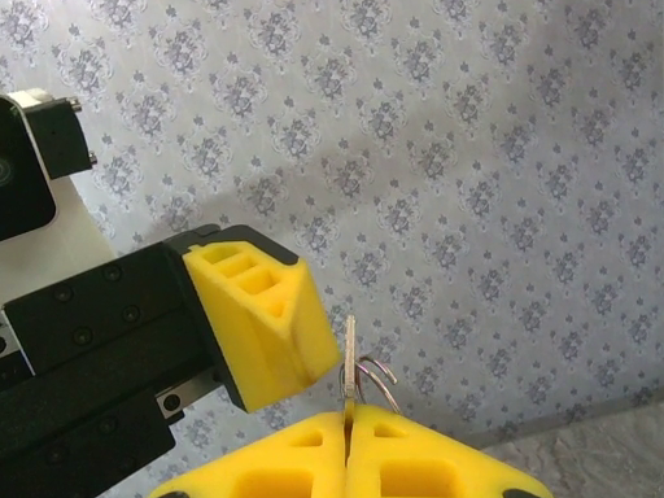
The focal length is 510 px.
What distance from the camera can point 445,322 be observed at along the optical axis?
0.746 meters

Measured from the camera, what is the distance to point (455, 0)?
63.0 centimetres

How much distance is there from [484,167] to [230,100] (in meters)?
0.349

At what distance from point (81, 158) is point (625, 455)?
759mm

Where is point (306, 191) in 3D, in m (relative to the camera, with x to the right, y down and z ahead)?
(-0.033, -0.077, 0.674)

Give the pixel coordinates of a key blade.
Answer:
[348, 349]

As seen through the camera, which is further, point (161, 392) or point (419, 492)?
point (161, 392)

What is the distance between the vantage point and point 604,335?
0.780 metres

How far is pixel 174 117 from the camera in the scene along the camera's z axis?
0.633 meters

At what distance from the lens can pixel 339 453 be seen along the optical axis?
2.92 inches

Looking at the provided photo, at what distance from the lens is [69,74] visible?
609mm

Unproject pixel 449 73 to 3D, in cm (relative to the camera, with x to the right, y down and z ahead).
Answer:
(15.3, -22.9, 65.3)

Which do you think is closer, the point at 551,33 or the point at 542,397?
the point at 551,33

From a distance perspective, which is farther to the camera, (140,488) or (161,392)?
(140,488)

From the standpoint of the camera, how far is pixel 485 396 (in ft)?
2.586

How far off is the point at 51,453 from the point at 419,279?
60.7cm

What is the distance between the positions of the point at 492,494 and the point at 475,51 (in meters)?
0.674

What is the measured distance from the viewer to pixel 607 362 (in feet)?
2.609
